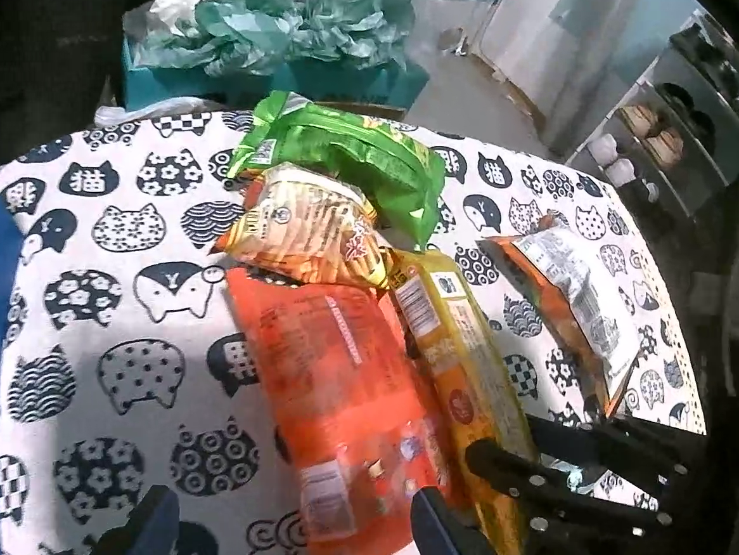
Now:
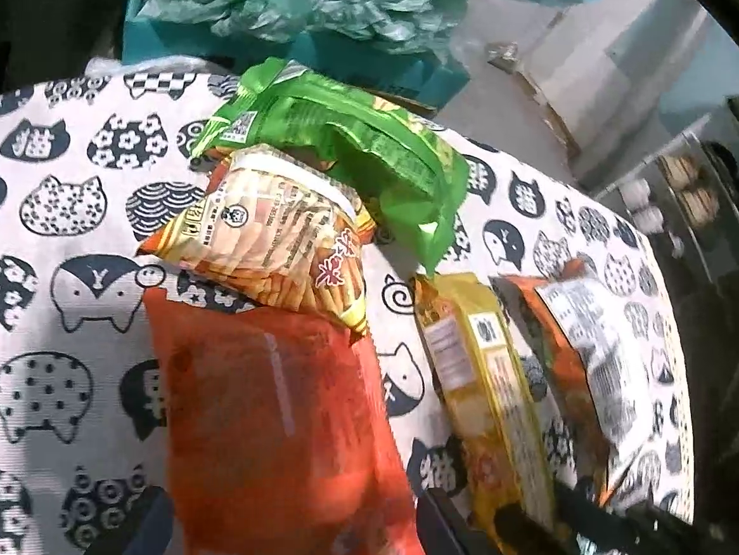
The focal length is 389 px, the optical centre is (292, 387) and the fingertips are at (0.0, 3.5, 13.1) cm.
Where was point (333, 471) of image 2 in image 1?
[391, 390]
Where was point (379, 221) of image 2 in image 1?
[379, 212]
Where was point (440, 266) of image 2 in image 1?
[433, 239]
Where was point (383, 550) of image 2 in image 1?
[436, 452]
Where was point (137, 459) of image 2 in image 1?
[229, 412]
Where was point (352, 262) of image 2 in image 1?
[369, 238]
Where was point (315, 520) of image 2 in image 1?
[386, 429]
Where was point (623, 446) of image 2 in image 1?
[613, 360]
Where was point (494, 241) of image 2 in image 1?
[474, 212]
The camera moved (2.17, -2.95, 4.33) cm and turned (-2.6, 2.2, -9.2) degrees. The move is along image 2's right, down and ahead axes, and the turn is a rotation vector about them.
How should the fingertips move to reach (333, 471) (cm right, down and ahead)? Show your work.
In image 1: (391, 390)
Lens distortion: small
Corrected for the turn = (391, 390) rotated by (2.6, -2.2, 9.2) degrees = (375, 387)
Disparity in y = 387 - 471 = -84 px
Pixels from centre = 387 - 387 = 0 px
Depth = (focal length * move down - pixels from centre * move ahead) / disparity = (389 * (-2.95) - 0 * 4.33) / (-84) = (-1147.55 - 0) / (-84) = -1147.55 / (-84) = 13.7 cm
Right of the camera = (x - centre x) * depth / focal length = (333 - 292) * 13.7 / 389 = 1.4 cm
Down from the camera = (y - centre y) * depth / focal length = (471 - 387) * 13.7 / 389 = 3.0 cm
Offset = (right, down, depth) - fingertips = (1.4, 3.0, 13.7) - (0.0, 3.5, 13.1) = (1.4, -0.5, 0.6) cm
Between the fingers? maybe
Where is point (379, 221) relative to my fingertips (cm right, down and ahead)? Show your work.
In image 1: (379, 212)
Lens distortion: too large to triangulate
Depth by eye: about 17.4 cm
Right of the camera: about 4.3 cm
Down from the camera: about -8.1 cm
Offset = (right, down, depth) - fingertips = (4.3, -8.1, 17.4) - (0.0, 3.5, 13.1) = (4.3, -11.6, 4.3) cm
Between the fingers? no
